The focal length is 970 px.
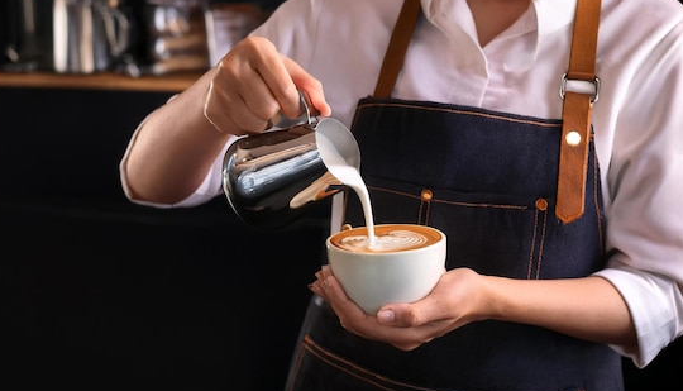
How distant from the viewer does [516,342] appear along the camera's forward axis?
4.48ft

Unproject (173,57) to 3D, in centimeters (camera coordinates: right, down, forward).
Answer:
(-50, -41, 290)

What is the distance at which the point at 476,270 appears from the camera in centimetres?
137

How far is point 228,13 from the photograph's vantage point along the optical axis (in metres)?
2.78

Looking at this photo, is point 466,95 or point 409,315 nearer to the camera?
point 409,315

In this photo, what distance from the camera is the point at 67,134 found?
3065 millimetres

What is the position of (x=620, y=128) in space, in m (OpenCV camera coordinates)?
(0.38, -0.09, 1.32)

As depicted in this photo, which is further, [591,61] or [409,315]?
[591,61]

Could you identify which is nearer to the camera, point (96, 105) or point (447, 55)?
point (447, 55)

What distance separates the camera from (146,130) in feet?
4.68

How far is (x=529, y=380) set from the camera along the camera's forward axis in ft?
4.46

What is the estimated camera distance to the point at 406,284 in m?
1.10

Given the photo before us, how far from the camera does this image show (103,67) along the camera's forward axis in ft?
9.65

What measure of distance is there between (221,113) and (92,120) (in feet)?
6.32

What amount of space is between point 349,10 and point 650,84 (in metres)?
0.47

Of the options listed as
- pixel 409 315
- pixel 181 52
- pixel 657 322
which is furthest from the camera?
pixel 181 52

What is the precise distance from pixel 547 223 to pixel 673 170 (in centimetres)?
18

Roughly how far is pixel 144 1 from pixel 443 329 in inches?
89.3

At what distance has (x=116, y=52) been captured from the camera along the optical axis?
2.97 metres

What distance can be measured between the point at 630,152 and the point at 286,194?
1.60ft

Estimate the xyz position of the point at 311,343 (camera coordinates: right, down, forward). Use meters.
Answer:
(-0.04, 0.22, 1.47)

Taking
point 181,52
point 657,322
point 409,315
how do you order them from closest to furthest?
point 409,315 → point 657,322 → point 181,52

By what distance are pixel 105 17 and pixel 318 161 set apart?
77.9 inches
